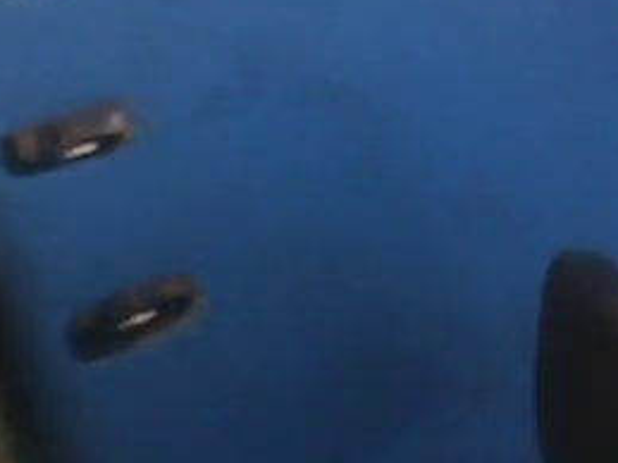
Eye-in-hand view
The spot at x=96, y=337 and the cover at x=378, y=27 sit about 5.4 cm from each other.
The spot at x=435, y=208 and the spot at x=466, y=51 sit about 2.3 cm from each other.
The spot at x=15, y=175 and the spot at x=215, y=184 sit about 2.3 cm from each other.
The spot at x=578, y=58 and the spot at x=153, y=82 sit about 6.6 cm from each other.
